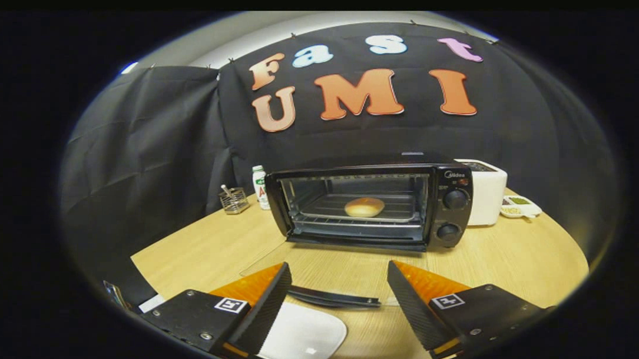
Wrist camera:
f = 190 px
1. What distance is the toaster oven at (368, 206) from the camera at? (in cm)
36.8
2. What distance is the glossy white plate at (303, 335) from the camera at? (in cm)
15.3
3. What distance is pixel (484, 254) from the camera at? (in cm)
21.7
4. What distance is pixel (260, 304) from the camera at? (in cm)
8.0
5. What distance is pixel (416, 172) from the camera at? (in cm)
25.6
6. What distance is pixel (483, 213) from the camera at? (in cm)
28.5
